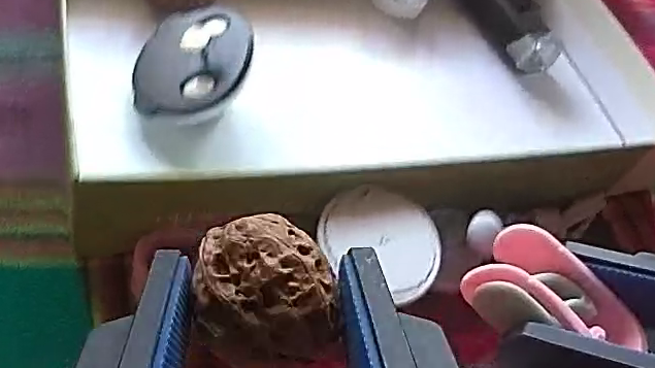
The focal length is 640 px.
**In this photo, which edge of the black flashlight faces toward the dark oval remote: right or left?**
Left.

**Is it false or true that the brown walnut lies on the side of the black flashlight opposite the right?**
True.

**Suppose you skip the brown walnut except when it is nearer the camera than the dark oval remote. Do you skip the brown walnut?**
No.

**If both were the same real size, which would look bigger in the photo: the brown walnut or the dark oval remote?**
The brown walnut.

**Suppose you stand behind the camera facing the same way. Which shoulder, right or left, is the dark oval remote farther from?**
Right.

